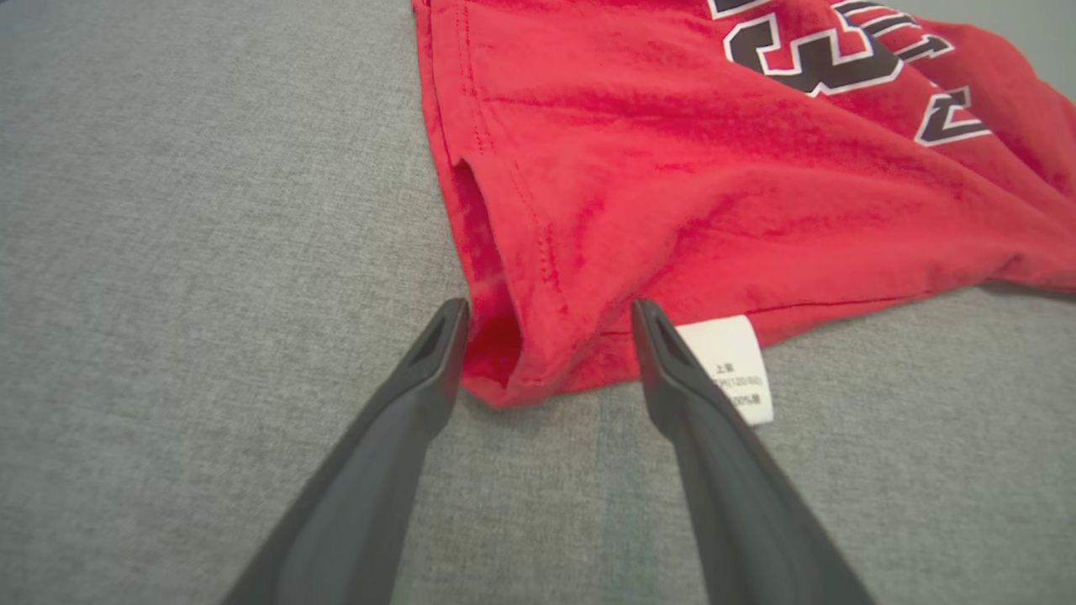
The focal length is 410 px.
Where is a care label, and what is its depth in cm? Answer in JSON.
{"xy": [739, 360], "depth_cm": 11.5}
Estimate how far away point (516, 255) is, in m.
0.116
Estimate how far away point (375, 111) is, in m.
0.159
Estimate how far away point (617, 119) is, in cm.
17.1
